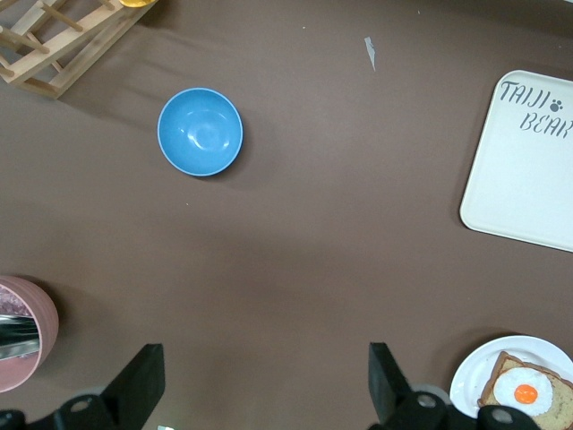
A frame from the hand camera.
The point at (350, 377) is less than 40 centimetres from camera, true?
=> no
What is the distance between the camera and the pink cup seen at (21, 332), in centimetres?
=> 59.8 centimetres
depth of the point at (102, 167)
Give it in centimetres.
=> 60.1 centimetres
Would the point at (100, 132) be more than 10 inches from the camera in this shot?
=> yes
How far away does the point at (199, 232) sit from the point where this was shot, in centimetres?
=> 61.1 centimetres
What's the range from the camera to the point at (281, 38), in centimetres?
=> 56.2 centimetres
